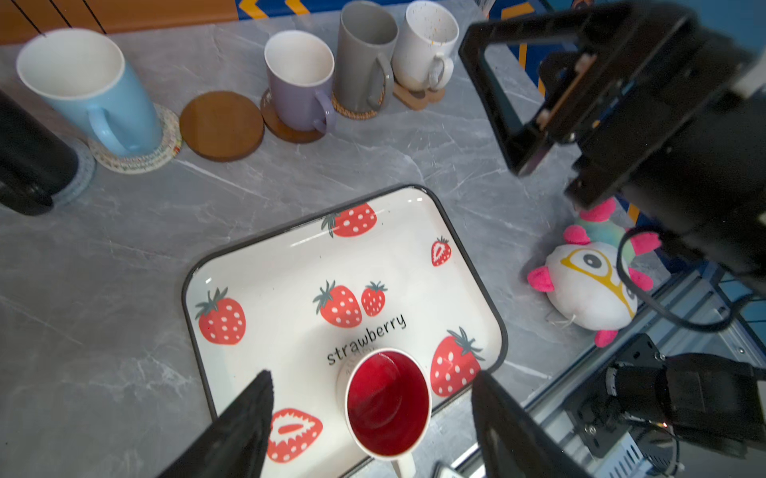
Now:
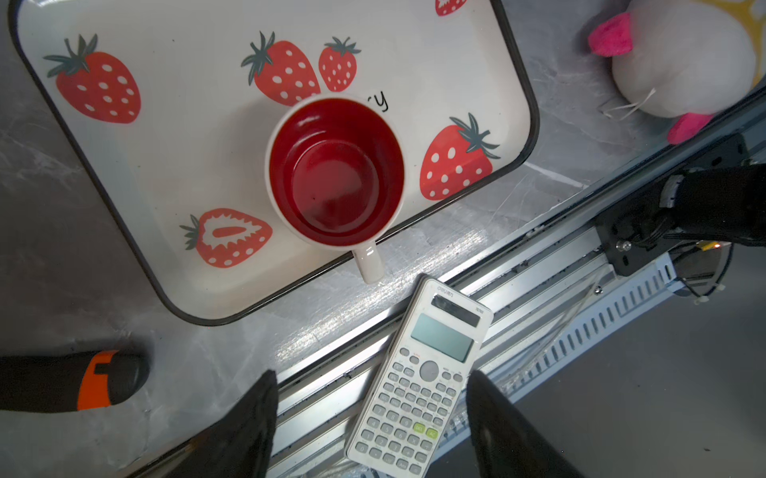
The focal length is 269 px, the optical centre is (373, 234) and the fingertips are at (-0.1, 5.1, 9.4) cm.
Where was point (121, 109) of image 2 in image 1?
[232, 335]
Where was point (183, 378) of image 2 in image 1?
out of view
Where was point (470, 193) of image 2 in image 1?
[468, 389]
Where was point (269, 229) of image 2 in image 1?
[321, 425]
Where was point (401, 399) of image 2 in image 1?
out of view
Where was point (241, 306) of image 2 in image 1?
out of view
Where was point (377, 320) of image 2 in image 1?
out of view
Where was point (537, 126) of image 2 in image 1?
[506, 337]
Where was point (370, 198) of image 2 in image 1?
[399, 400]
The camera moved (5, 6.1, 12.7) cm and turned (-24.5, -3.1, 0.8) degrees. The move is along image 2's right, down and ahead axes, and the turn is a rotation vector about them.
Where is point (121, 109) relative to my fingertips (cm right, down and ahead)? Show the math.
Same point in image 1: (232, 335)
Lens distortion: small
Without the rotation = (232, 335) rotated by (24.5, 3.1, -0.8) degrees = (259, 216)
Parallax in x = 259 - 121 = 138 px
Pixels from centre = 259 - 373 = -114 px
Depth = (focal length · move right - pixels from centre · move ahead) / parallax = (269 · 5 - (-114) · 12.7) / 138 = (1345 - (-1447.8)) / 138 = 2792.8 / 138 = 20.2 cm
Right of the camera ≈ -18.9 cm
Down from the camera ≈ -8.8 cm
From the fingertips = (right, down, depth) - fingertips = (-18.9, -8.8, 20.2) - (-0.1, 5.1, 9.4) = (-18.8, -13.9, 10.8) cm
Would the fingertips close on that exact spot? no
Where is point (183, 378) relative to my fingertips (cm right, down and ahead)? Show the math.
Same point in image 1: out of view, so can't triangulate
Depth ≈ 22.9 cm
Right of the camera ≈ -16.2 cm
Down from the camera ≈ 11.5 cm
From the fingertips = (right, down, depth) - fingertips = (-16.2, 11.5, 22.9) - (-0.1, 5.1, 9.4) = (-16.1, 6.4, 13.5) cm
Would the fingertips close on that exact spot? no
